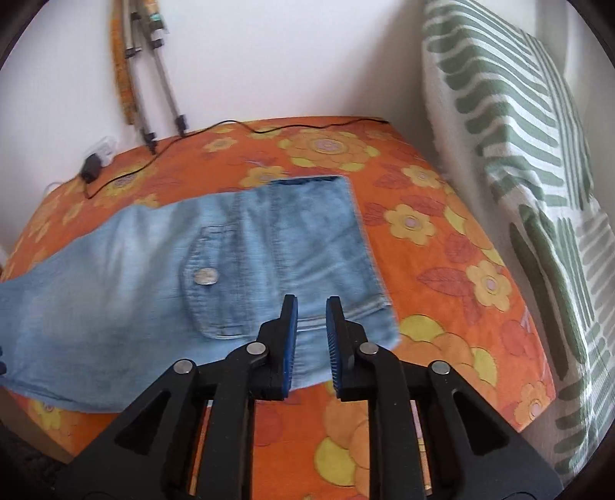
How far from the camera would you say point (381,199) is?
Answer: About 308 mm from the camera.
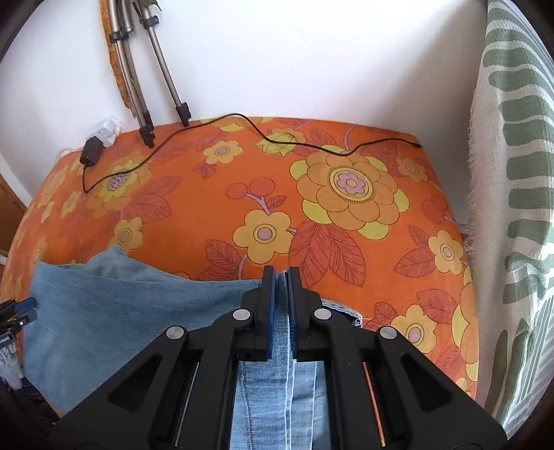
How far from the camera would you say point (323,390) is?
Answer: About 133 mm from the camera.
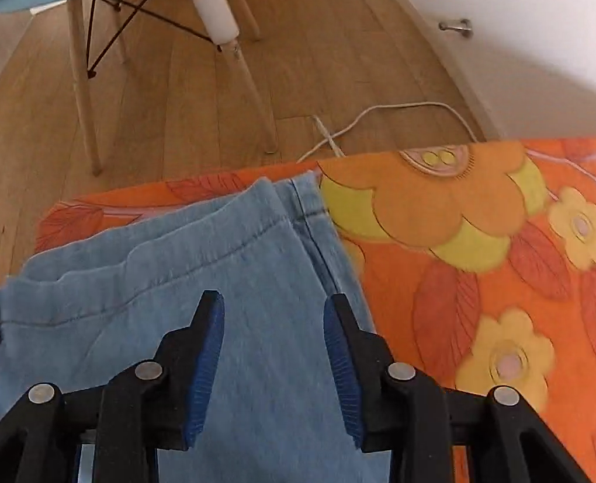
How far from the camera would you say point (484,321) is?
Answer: About 182 mm from the camera.
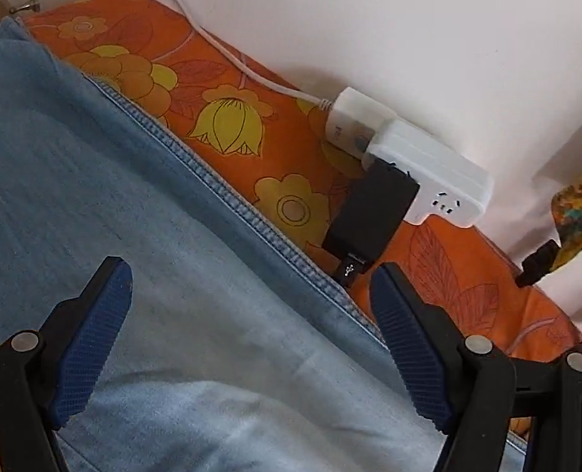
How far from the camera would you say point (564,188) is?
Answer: About 236 mm from the camera.
